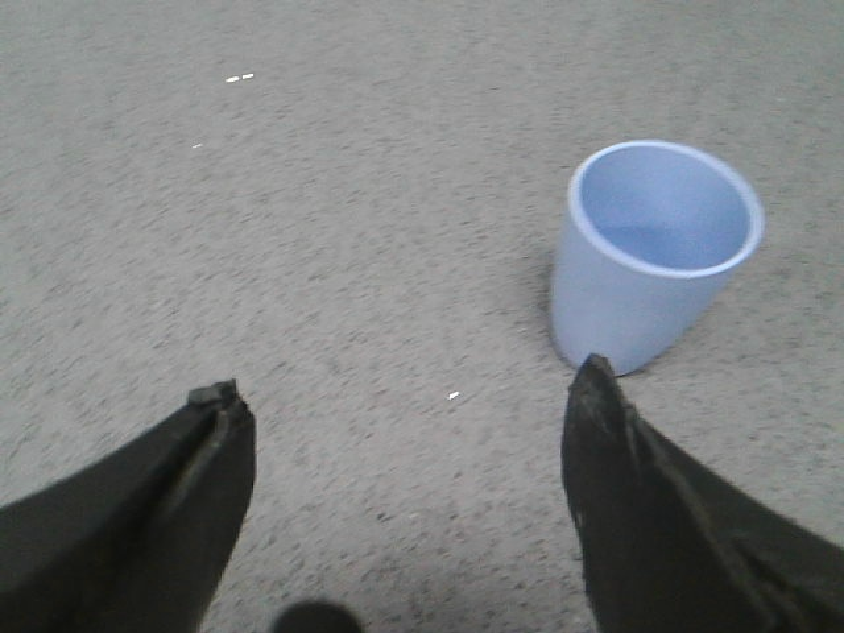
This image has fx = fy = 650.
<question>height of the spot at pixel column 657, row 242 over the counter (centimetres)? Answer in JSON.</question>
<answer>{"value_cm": 5.4}</answer>
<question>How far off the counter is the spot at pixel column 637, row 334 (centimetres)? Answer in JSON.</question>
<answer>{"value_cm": 5.5}</answer>
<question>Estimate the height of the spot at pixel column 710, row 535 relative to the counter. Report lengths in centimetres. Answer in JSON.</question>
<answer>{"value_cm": 22.4}</answer>
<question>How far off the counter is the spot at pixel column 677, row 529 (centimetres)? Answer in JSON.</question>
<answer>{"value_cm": 21.9}</answer>
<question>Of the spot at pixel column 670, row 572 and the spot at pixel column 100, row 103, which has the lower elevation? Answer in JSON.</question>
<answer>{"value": "spot at pixel column 100, row 103"}</answer>
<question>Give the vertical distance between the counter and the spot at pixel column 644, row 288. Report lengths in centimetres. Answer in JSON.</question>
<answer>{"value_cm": 9.4}</answer>
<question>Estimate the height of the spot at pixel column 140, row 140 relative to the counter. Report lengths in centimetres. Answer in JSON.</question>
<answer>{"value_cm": 0.0}</answer>
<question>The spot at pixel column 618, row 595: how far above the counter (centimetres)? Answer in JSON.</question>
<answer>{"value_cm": 20.2}</answer>
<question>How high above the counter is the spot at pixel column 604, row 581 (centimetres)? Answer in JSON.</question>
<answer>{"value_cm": 19.8}</answer>
